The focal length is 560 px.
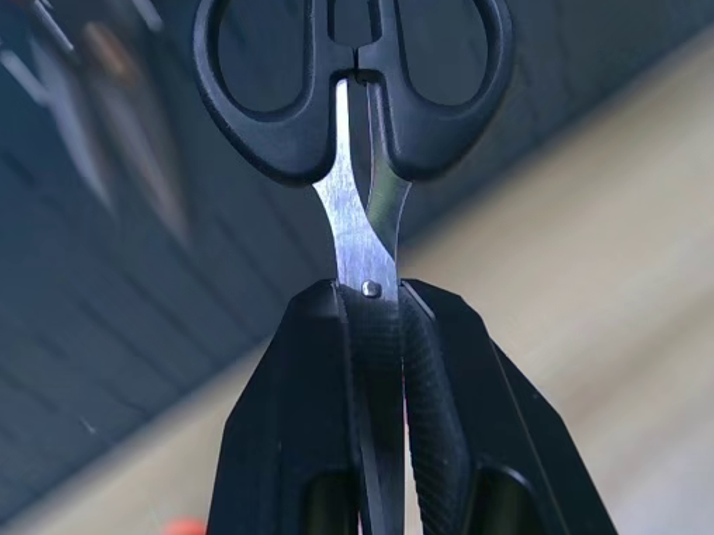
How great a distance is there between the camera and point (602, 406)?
8.97 inches

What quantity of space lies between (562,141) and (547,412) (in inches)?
10.97

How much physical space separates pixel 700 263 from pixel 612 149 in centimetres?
8.4

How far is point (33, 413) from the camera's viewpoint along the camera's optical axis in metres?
0.27

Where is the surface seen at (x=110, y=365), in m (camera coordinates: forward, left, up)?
(0.276, 0.125, -0.050)

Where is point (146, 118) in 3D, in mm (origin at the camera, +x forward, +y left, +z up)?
(205, 80, 57)

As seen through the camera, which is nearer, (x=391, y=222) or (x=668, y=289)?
(x=391, y=222)

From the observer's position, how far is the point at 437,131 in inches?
3.78

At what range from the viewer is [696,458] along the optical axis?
0.676ft

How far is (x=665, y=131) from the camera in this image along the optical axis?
0.30 meters

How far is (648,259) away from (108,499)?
292mm

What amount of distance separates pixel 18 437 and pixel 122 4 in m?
0.22

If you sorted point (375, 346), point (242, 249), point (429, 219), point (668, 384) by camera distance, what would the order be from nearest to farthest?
1. point (375, 346)
2. point (668, 384)
3. point (242, 249)
4. point (429, 219)

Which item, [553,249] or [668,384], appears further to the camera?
[553,249]

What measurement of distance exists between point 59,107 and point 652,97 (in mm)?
303

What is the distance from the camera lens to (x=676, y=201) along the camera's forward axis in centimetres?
26.8

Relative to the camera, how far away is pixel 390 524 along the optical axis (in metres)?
0.09

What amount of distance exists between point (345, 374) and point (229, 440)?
1.6 cm

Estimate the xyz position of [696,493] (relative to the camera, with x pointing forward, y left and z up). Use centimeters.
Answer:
(20.0, -11.8, -7.9)

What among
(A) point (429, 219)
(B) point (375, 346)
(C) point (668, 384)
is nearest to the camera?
(B) point (375, 346)

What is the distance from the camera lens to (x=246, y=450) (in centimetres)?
6.2

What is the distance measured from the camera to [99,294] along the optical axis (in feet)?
0.81

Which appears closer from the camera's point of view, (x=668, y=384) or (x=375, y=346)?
(x=375, y=346)
